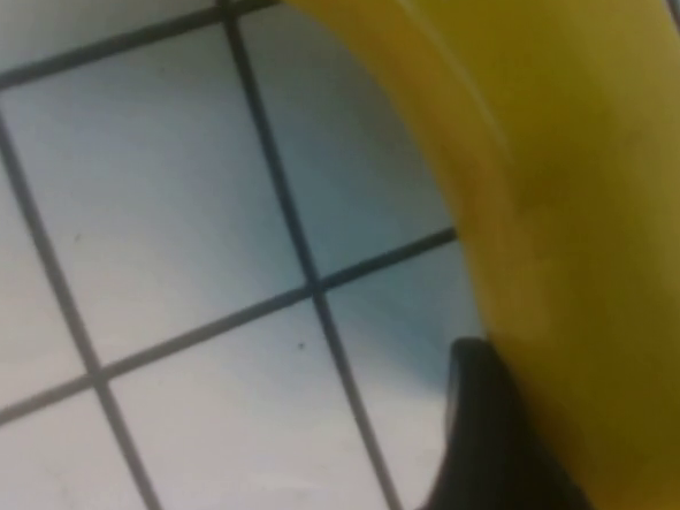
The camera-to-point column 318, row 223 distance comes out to 16.7 centimeters.
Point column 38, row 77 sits 15.5 centimeters from the camera.
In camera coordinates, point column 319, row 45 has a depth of 16.8 centimeters.
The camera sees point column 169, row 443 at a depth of 16.1 centimeters.
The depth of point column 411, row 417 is 17.4 centimeters.
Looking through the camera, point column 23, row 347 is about 15.4 centimeters away.
